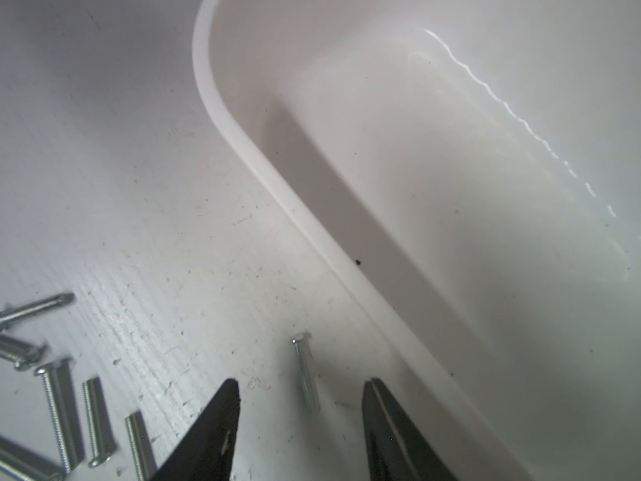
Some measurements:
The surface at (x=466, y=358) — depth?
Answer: Somewhere near 140 millimeters.
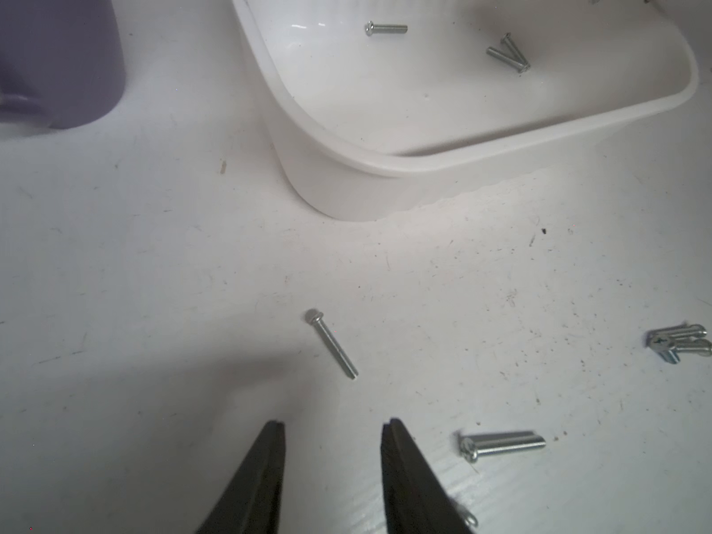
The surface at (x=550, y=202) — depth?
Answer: Somewhere near 211 millimeters.
